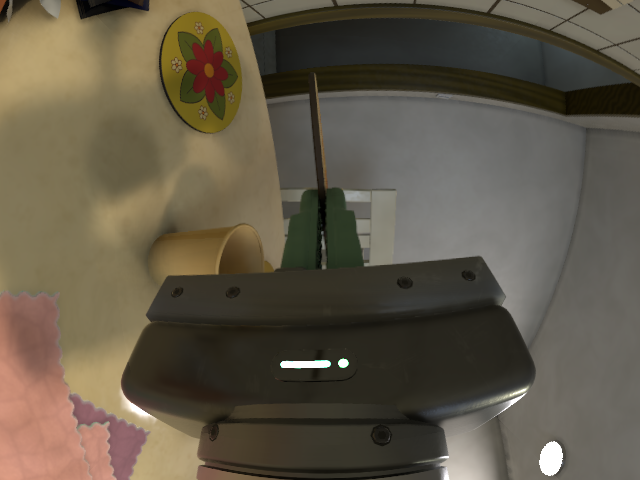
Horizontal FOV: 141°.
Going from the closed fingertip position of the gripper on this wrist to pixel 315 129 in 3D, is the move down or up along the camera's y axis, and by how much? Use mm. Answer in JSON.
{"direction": "up", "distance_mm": 37}

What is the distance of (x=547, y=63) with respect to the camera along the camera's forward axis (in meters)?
1.275

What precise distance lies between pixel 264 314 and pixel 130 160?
7.78 inches

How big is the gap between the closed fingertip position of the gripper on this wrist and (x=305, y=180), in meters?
1.617

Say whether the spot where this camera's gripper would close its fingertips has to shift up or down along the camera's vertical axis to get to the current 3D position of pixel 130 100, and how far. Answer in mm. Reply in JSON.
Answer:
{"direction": "up", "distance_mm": 94}

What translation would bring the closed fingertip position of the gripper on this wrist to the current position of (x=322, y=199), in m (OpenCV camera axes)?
(-0.001, 0.001, -0.017)

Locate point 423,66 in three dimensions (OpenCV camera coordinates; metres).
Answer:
(0.524, -0.879, 1.046)

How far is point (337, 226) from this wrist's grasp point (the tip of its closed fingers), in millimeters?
47

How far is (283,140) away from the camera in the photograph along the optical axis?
5.446 ft

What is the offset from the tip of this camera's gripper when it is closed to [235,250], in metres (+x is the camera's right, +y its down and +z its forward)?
(-0.083, 0.033, 0.077)

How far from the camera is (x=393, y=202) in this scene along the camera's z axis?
2.933ft

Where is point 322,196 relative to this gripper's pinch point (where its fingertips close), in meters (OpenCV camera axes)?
(-0.001, -0.001, -0.018)

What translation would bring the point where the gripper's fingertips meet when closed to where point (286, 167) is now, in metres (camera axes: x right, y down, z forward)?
(-0.231, -0.472, 1.565)

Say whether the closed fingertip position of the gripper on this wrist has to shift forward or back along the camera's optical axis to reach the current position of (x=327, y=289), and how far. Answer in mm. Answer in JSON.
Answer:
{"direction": "back", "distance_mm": 90}

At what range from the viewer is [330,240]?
11.3 cm

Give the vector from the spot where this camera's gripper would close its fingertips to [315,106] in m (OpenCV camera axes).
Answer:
(-0.005, -0.053, -0.026)

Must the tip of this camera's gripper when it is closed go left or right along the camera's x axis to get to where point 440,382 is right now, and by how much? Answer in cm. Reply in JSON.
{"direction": "right", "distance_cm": 2.3}

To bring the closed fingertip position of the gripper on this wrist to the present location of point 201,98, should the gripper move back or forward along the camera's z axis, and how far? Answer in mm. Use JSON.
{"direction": "forward", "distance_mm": 78}

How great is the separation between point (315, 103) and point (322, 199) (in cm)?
5.7
